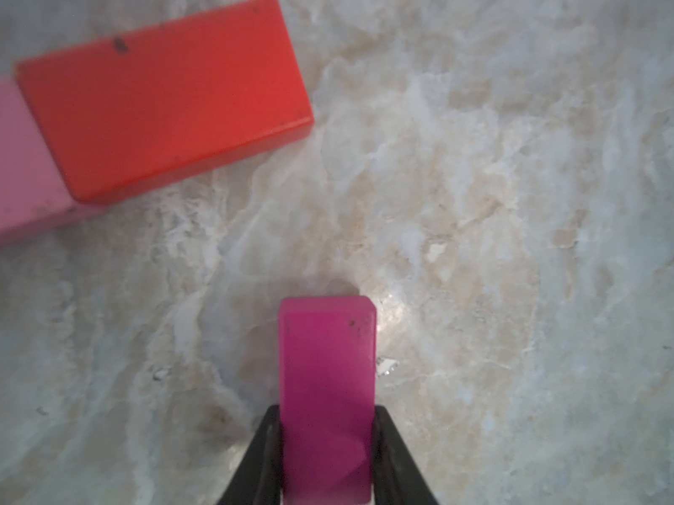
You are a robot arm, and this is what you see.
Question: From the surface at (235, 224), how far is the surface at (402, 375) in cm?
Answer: Looks like 8.0 cm.

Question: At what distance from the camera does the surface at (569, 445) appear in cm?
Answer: Looks like 13.2 cm.

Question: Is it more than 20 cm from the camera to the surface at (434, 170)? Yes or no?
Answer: no

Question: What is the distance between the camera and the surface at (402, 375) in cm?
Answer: The depth is 10.8 cm.

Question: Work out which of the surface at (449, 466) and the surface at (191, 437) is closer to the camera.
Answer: It's the surface at (191, 437).

